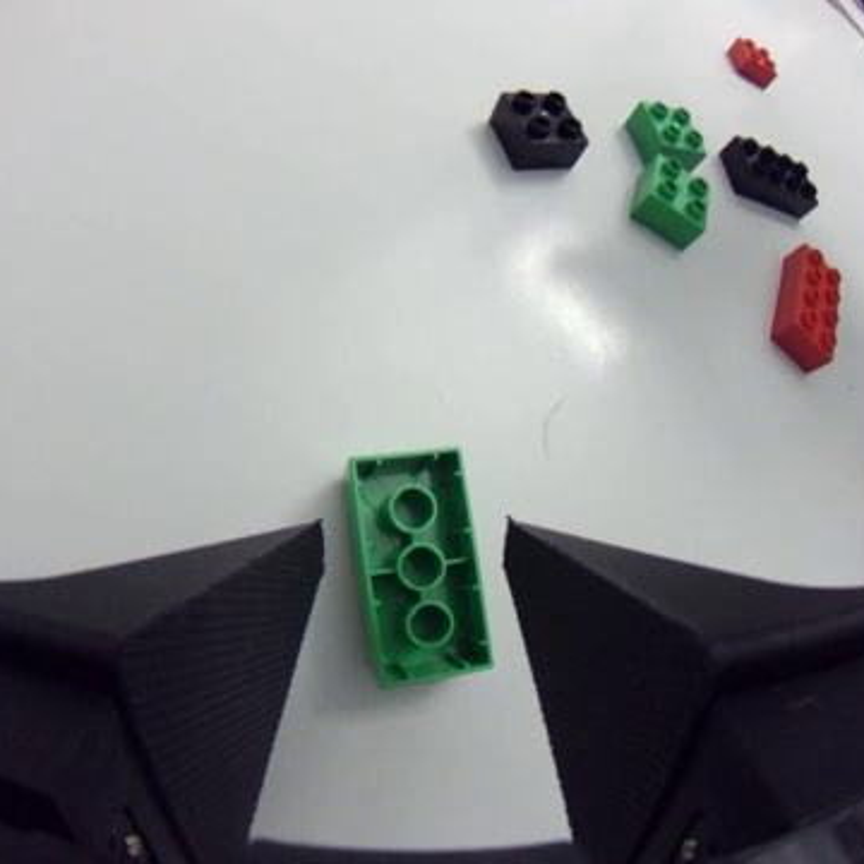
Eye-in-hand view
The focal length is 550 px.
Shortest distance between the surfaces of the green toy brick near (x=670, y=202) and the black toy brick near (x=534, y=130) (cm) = 3.0
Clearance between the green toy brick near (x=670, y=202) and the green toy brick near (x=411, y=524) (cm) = 14.3
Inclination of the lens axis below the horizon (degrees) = 71
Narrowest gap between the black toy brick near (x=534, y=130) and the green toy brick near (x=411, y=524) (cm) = 13.0
